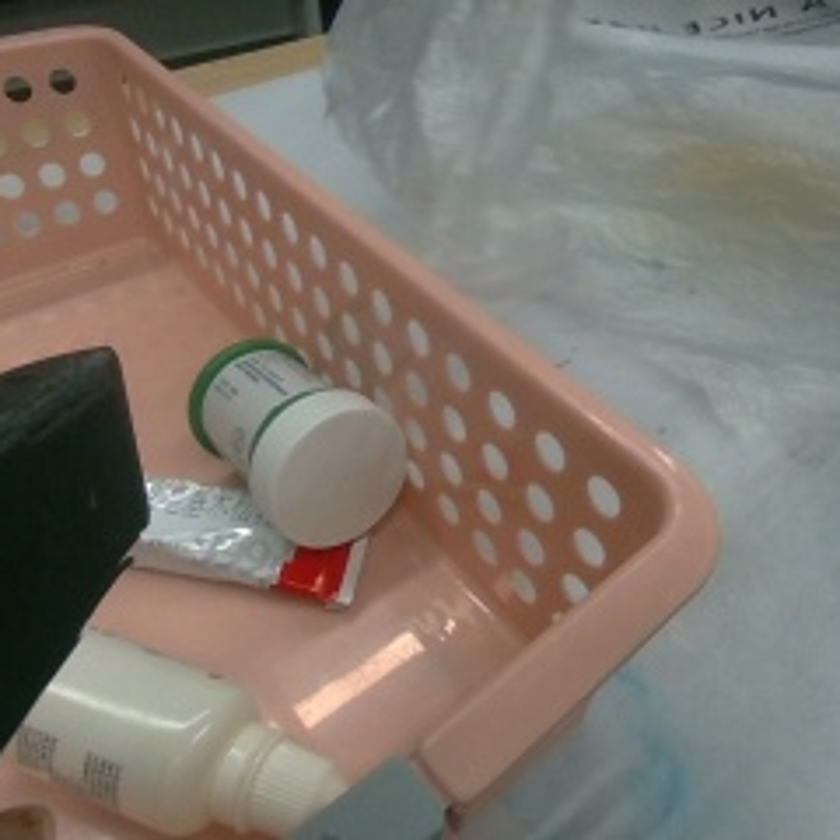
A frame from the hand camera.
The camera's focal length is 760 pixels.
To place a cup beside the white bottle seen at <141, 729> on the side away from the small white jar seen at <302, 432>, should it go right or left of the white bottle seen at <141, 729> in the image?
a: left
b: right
a
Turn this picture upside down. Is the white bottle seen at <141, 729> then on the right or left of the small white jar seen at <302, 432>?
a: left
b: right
b
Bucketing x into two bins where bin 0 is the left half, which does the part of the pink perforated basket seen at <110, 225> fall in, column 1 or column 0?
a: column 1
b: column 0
b
